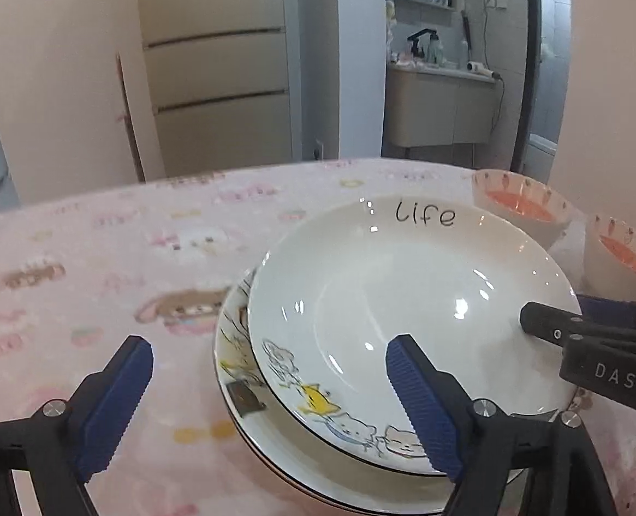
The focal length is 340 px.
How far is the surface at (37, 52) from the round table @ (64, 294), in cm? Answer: 165 centimeters.
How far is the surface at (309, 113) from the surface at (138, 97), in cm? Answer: 88 centimeters.
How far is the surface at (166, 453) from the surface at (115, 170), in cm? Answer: 172 centimeters.
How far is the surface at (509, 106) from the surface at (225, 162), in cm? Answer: 176 centimeters.
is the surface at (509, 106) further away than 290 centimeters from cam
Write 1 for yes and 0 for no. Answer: 0
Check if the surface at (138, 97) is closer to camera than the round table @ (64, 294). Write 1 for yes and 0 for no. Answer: 0
